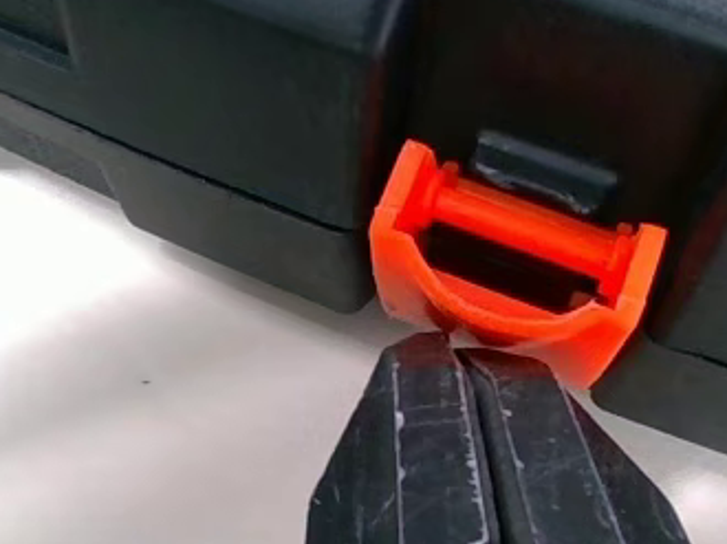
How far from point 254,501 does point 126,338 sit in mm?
31

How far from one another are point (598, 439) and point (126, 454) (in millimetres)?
67

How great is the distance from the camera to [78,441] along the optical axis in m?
0.116

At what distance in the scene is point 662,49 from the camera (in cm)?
7.4

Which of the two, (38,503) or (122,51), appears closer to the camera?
(122,51)

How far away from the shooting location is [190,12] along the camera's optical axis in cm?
8.0

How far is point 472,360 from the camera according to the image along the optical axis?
8.4cm

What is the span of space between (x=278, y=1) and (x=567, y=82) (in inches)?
1.04

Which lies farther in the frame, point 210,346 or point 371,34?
point 210,346

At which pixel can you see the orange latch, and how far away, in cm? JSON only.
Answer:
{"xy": [516, 267], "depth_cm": 8.5}

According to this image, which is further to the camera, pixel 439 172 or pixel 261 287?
pixel 261 287

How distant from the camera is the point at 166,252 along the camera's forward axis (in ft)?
0.434

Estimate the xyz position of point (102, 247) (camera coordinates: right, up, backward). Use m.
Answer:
(-0.039, 0.004, -0.133)

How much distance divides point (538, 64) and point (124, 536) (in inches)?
2.96

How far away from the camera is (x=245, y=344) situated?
0.122 metres

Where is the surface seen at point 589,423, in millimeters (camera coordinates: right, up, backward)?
(20, -13, -75)

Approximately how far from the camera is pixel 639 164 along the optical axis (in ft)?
0.269

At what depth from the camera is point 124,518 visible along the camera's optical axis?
0.110 m
